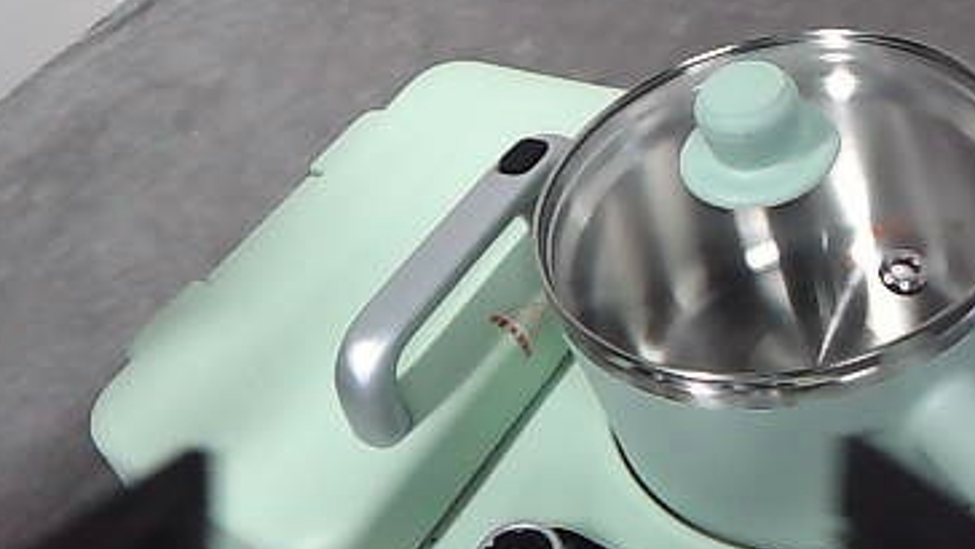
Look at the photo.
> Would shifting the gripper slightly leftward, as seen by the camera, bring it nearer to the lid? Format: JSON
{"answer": "no"}
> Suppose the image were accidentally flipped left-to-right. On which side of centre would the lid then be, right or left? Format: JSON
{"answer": "left"}
